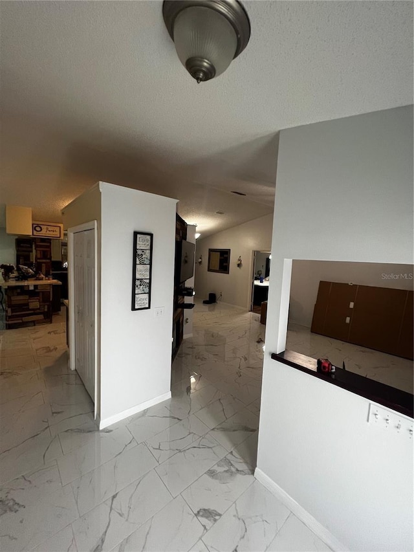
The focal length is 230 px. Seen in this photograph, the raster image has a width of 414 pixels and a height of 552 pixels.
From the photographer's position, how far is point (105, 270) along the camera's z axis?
80.4 inches

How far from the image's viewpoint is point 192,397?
2.72 metres

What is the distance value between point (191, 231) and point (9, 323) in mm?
4246

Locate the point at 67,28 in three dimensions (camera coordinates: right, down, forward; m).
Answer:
(-0.58, -1.03, 0.94)

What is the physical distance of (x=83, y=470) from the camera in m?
1.75

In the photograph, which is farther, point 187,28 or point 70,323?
point 70,323

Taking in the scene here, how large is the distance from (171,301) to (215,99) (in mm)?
1881

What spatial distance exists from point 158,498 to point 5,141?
322cm

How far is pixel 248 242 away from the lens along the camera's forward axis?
7.08m

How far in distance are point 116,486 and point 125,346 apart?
3.43ft

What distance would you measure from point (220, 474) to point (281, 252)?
1787mm

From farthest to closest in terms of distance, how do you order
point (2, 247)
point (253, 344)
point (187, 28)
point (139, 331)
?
point (2, 247) → point (253, 344) → point (139, 331) → point (187, 28)

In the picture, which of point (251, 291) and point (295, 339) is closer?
point (295, 339)

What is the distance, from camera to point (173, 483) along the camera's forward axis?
5.52 feet

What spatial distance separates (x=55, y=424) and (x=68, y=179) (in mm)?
2958

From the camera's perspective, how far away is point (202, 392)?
2828 millimetres

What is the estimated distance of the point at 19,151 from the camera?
2.33 metres

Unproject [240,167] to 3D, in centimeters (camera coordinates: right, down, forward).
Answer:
(36, -117, 244)

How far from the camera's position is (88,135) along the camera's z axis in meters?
1.92

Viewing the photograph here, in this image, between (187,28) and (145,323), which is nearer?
(187,28)

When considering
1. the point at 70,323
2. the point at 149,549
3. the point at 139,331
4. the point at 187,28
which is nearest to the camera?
the point at 187,28

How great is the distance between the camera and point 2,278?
529 cm

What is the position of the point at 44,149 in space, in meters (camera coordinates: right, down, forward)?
(-1.63, -1.27, 2.26)
